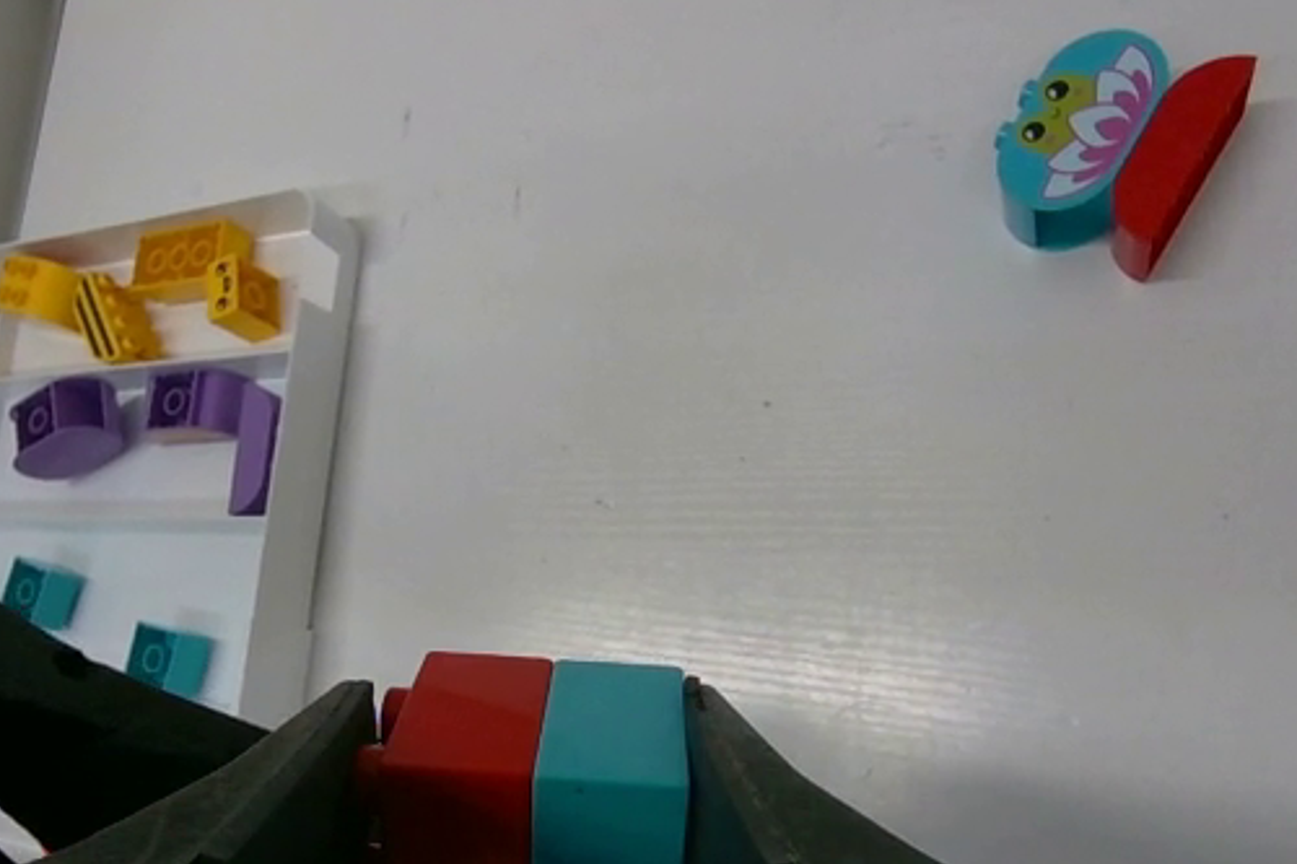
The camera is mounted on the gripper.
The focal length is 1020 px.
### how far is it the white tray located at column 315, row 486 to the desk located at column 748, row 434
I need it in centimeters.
approx 20.5 centimeters

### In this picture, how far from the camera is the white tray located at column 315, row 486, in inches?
Around 18.8 inches.

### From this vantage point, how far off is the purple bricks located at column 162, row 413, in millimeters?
Estimated at 516 millimeters.

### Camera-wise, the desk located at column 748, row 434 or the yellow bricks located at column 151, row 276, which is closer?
I'd say the desk.

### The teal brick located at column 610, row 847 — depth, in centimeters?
12.7 centimeters from the camera.

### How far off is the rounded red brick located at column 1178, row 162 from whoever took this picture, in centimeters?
Roughly 31.2 centimeters from the viewpoint.

